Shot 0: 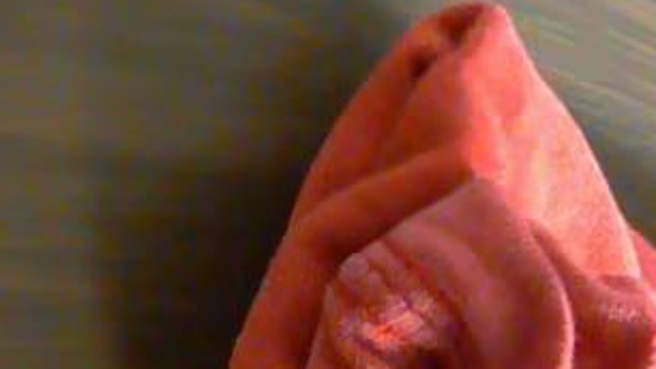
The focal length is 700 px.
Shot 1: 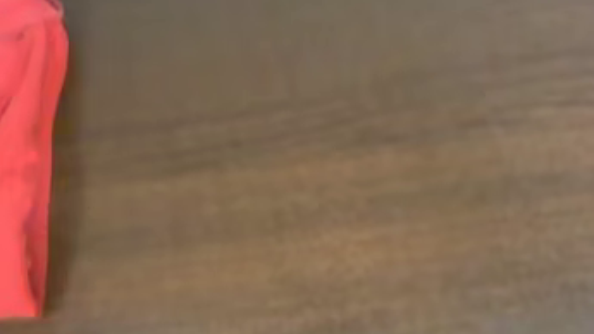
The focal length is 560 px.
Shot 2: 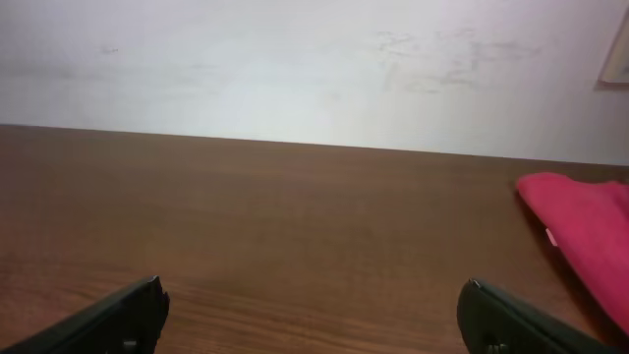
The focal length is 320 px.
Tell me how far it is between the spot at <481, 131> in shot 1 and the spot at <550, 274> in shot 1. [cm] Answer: 9.2
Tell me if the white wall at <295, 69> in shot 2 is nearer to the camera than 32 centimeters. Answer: No
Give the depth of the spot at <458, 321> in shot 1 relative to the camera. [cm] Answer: 27.5
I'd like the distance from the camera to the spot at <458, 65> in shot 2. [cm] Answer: 53.0
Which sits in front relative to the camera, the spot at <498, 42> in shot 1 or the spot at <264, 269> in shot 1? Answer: spot at <264, 269> in shot 1
